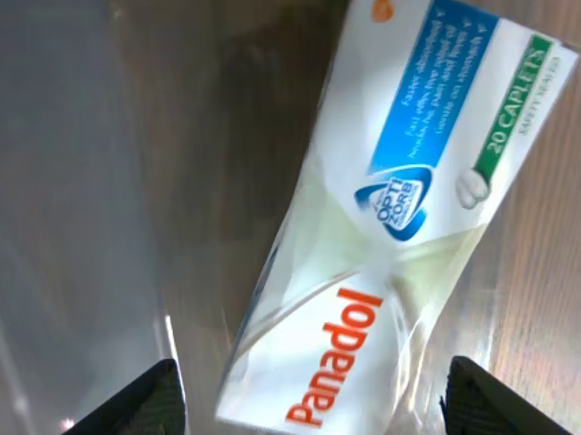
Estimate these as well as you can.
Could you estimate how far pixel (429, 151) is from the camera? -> 0.098 meters
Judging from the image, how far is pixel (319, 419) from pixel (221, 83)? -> 0.098 meters
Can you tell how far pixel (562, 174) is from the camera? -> 0.131 meters
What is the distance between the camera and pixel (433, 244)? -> 0.105 meters
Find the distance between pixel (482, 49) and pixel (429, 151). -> 0.024 meters
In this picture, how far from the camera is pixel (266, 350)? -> 0.116 meters
